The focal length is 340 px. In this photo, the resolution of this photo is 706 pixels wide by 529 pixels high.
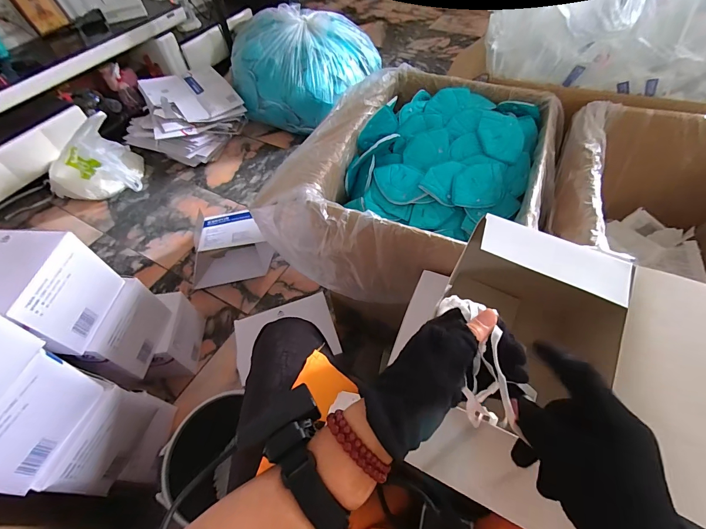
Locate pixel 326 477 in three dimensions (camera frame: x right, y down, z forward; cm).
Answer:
(-2.0, 15.9, 25.6)

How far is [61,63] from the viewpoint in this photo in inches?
57.55

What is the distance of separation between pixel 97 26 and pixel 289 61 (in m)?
1.073

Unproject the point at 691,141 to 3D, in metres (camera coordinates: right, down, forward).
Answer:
(0.729, -0.265, 0.728)

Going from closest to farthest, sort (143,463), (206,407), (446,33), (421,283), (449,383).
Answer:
(449,383)
(421,283)
(206,407)
(143,463)
(446,33)

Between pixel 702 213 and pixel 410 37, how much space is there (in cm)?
196.0

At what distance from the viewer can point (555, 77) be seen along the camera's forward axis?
0.803 meters

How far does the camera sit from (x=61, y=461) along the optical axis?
1.975ft

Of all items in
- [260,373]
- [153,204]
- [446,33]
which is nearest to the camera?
[260,373]

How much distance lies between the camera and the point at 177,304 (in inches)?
38.42

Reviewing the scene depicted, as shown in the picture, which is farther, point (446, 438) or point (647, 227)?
point (647, 227)

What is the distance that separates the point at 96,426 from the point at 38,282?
28.7cm

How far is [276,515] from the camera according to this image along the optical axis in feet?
0.808

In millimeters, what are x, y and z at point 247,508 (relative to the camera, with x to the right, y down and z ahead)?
(-78, 179, 253)

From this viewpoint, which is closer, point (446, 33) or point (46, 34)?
point (46, 34)

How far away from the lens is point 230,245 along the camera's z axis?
1138 mm

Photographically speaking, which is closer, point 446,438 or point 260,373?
point 446,438

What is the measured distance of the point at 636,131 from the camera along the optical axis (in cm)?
76.9

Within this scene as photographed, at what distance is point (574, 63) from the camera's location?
0.767 metres

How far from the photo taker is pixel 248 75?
1.562 metres

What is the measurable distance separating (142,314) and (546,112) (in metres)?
1.075

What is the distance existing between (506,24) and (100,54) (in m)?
1.758

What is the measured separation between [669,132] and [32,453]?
1370 mm
